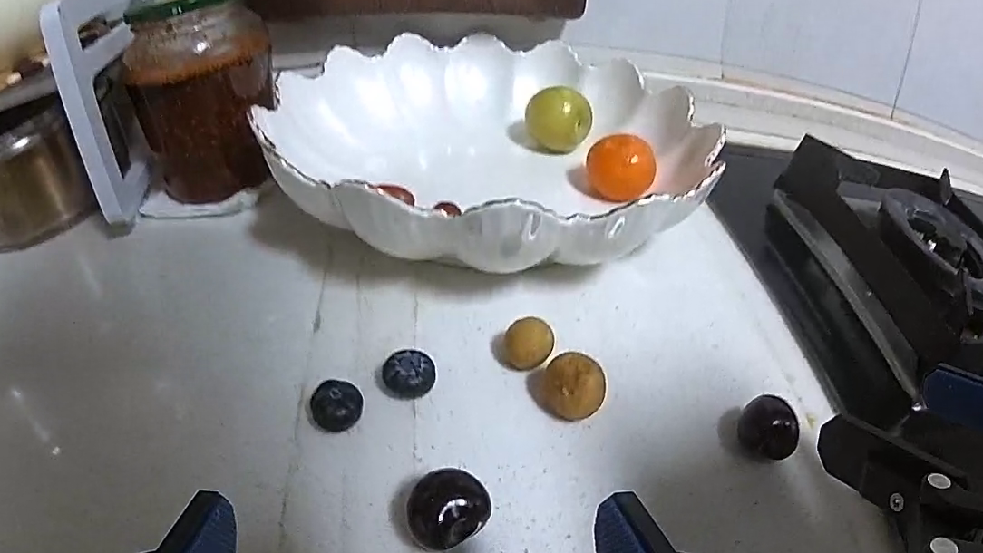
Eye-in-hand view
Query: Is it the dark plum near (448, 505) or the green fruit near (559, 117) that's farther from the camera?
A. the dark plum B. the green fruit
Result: B
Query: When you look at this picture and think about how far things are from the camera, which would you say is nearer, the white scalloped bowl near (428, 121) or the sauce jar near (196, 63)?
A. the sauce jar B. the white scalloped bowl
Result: A
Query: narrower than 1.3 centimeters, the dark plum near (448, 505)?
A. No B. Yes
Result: A
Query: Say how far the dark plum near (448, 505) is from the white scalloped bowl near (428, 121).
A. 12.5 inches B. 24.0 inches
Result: A
